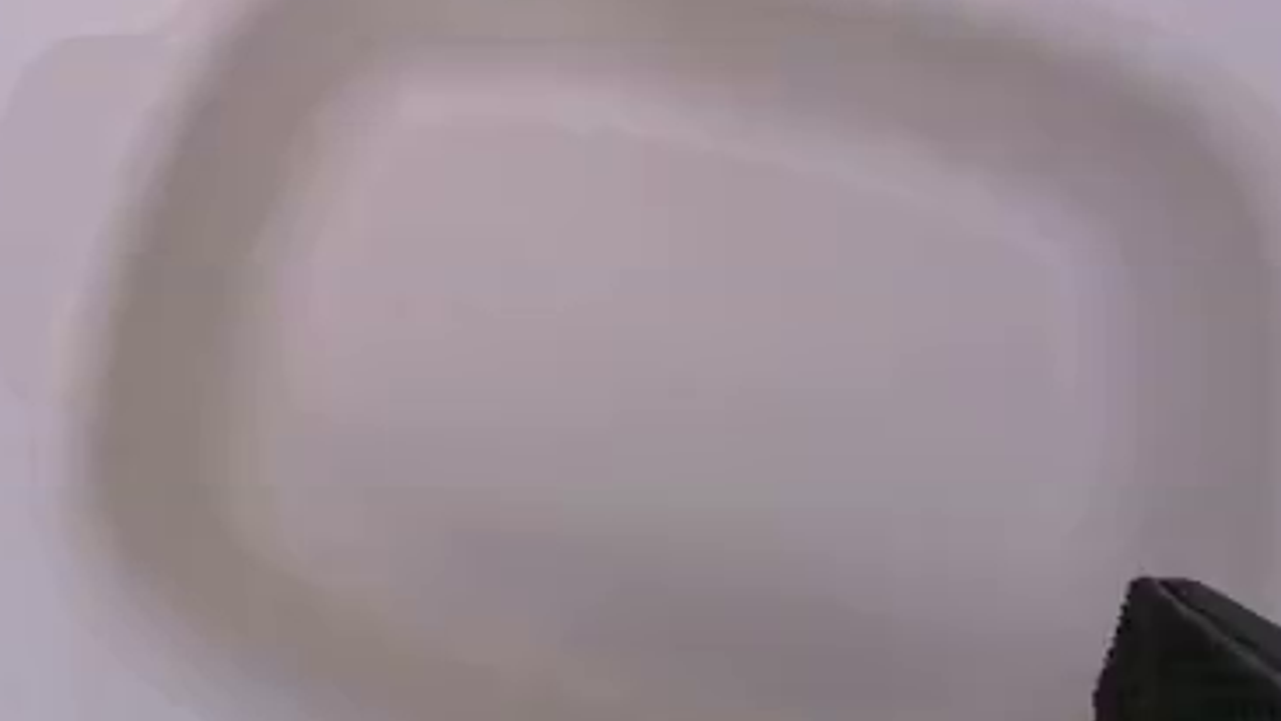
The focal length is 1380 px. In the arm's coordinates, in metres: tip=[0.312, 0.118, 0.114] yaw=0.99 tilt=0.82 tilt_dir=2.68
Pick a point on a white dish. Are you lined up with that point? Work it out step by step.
White dish: at (691, 358)
Spot straight below the gripper: (570, 672)
Offset right in the picture ≈ 0.023 m
Offset up in the picture ≈ 0.052 m
Picture right, in the arm's axes = (cos(yaw), sin(yaw)) = (cos(0.99), sin(0.99)) = (0.549, 0.836)
Picture up, in the arm's axes = (-sin(yaw), cos(yaw)) = (-0.836, 0.549)
Move = offset right * picture right + offset up * picture up = 0.023 * (0.549, 0.836) + 0.052 * (-0.836, 0.549) = (-0.031, 0.048) m
Goal = tip + move = (0.312, 0.118) + (-0.031, 0.048) = (0.281, 0.166) m
Distance to move = sqrt((-0.031)^2 + 0.048^2) = 0.057 m
Lined up (within 0.02 m)? 0.057 >= 0.02, so no
